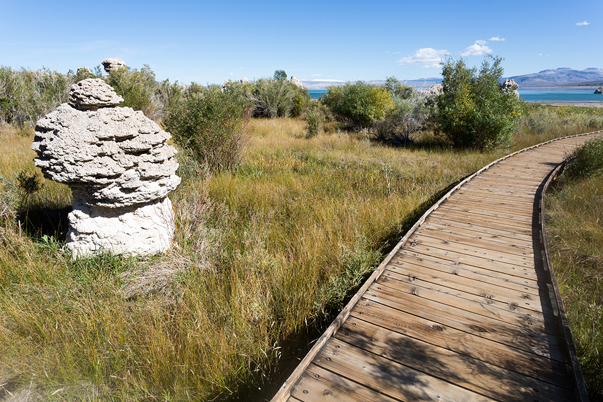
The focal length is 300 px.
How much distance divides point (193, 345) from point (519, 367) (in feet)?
7.62

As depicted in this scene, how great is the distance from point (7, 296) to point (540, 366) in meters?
4.44

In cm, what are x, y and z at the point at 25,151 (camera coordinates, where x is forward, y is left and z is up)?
(745, 688, 123)

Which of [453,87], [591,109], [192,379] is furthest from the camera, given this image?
[591,109]

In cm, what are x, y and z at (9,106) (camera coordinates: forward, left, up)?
(1196, 1167, 379)

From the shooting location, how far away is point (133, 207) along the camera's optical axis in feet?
11.9

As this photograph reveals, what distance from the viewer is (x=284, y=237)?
156 inches

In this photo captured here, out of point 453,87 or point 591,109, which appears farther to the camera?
point 591,109

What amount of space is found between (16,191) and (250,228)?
3495 millimetres

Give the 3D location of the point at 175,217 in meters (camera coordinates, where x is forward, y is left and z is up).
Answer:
(4.12, 1.74, -0.23)

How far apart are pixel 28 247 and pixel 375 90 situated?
1538cm

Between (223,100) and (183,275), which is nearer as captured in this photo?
(183,275)

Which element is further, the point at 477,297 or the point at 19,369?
the point at 477,297

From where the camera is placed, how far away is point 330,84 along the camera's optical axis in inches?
958

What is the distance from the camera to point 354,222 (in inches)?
171

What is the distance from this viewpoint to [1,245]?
321 centimetres

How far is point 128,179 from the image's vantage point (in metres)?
3.37

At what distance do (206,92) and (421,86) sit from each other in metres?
25.2

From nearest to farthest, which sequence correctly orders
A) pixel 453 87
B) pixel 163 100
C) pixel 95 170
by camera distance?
1. pixel 95 170
2. pixel 453 87
3. pixel 163 100

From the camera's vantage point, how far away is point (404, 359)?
7.12 feet

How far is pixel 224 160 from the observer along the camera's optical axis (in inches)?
289

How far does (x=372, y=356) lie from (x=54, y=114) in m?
4.16

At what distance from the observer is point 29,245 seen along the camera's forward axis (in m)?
3.33
